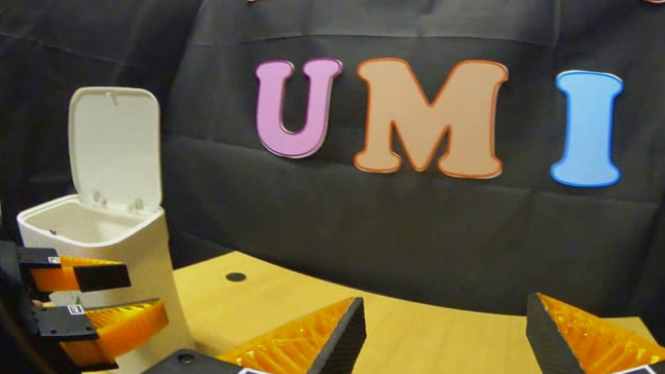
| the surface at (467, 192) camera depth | 69.0 cm |
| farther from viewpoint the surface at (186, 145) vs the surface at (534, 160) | The surface at (186, 145) |
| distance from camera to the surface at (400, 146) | 76.7 cm |
